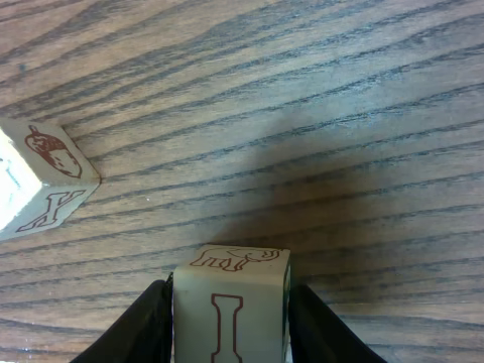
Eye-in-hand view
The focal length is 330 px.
The left/right gap between the gripper fingers and the pale wooden cube at x=18, y=176 measures 6.7 cm left.
Projected onto the approach axis, the distance from the fingertips to the pale wooden cube at x=18, y=176 comes to 1.8 cm.
On the wrist cam picture, the pale wooden cube at x=18, y=176 is away from where the fingers aim, vertically, by 3.1 cm up.
